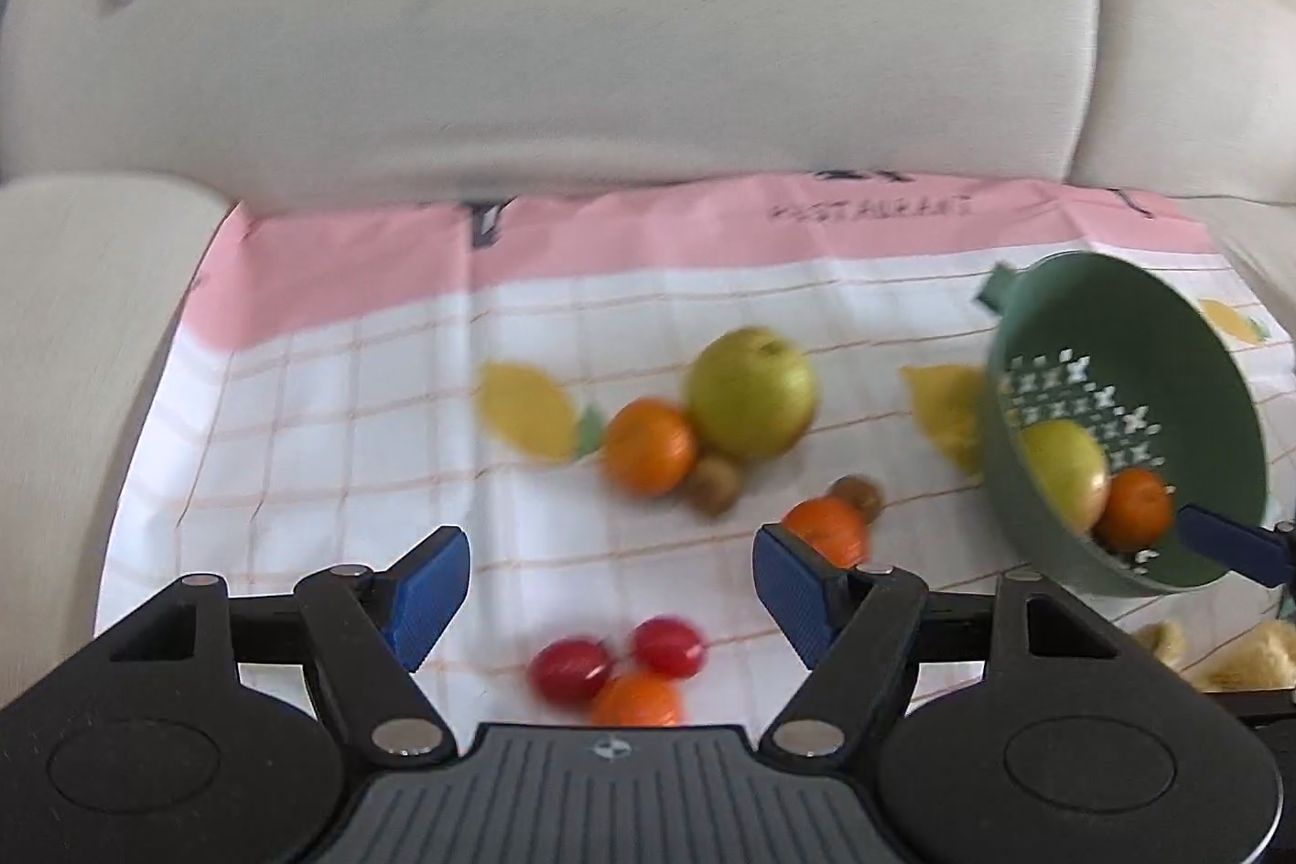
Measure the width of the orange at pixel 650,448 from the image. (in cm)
About 4.5 centimeters across.

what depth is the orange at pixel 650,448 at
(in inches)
Somewhere near 12.1 inches.

